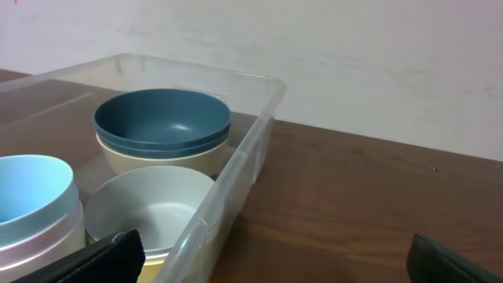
The fingertips would draw level with the white bowl at (204, 162) after a forward move of 220 mm.
The fingertips would draw level with the blue cup at (38, 191) after a forward move of 108 mm.
In the photo, the white bowl at (204, 162) is found to the left of the gripper.
Relative to the jaws, the side-to-side position of the blue cup at (38, 191) is 180 mm left.
